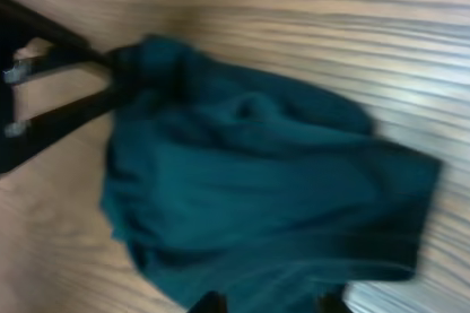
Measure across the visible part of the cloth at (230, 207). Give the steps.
Real span: about 23.9 cm
Endpoints: (107, 167), (415, 268)
Span in the image = sqrt((415 - 107)^2 + (268 - 167)^2) = 324 px
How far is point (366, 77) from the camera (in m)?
0.226
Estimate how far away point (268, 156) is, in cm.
24.2
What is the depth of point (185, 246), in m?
0.276
